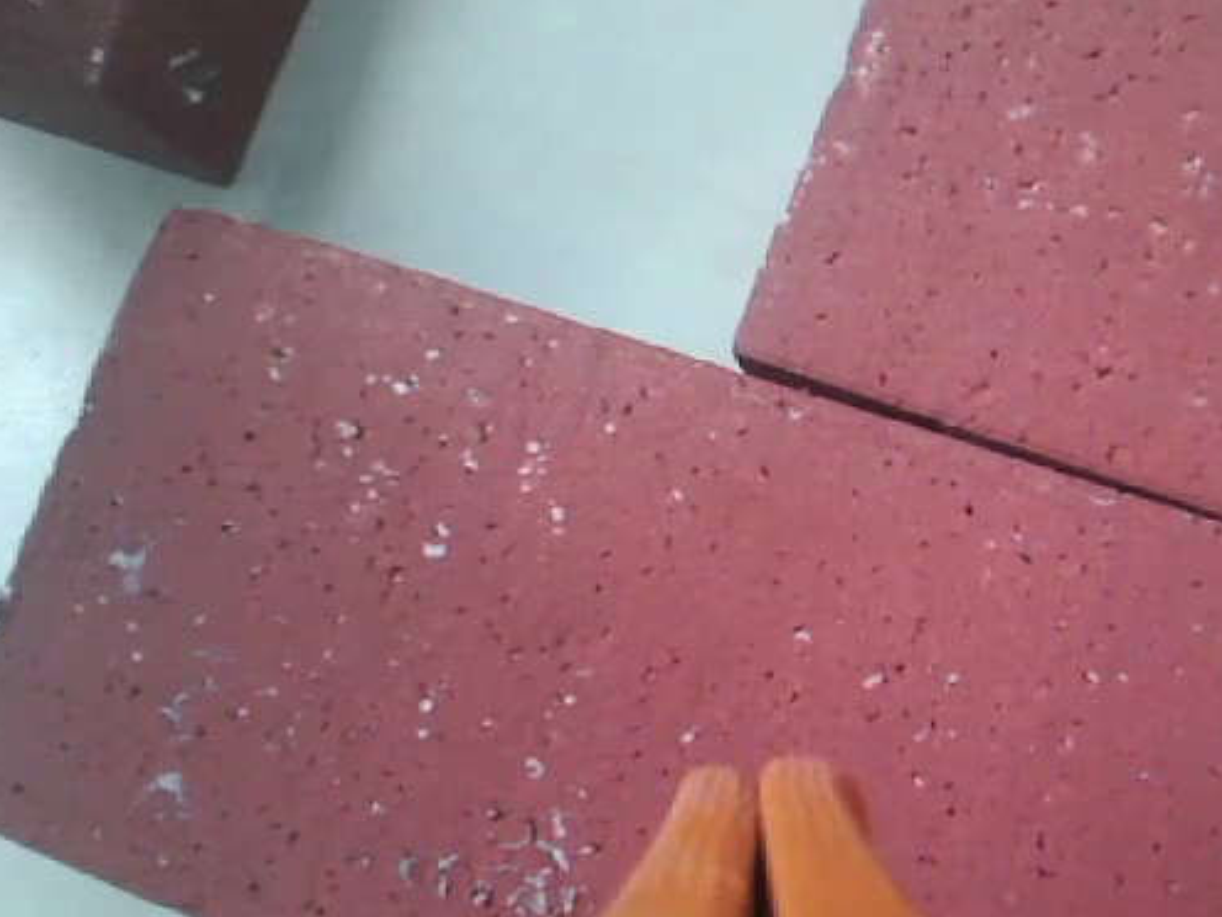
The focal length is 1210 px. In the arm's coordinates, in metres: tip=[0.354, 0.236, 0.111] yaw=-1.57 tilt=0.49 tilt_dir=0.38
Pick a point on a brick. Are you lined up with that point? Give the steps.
Brick: at (410, 565)
Going straight down, the gripper lands at: (849, 780)
Error right in the picture ≈ -0.077 m
Error up in the picture ≈ 0.034 m
Picture right, in the arm's axes = (cos(yaw), sin(yaw)) = (cos(-1.57), sin(-1.57)) = (0.001, -1.000)
Picture up, in the arm's axes = (-sin(yaw), cos(yaw)) = (1.000, 0.001)
Move = error right × picture right + error up × picture up = -0.077 × (0.001, -1.000) + 0.034 × (1.000, 0.001) = (0.034, 0.077) m
New position = tip + move = (0.354, 0.236) + (0.034, 0.077) = (0.388, 0.313) m
Distance to move = √(0.034² + 0.077²) = 0.084 m
Lined up (within 0.02 m)? 0.084 ≥ 0.02, so no
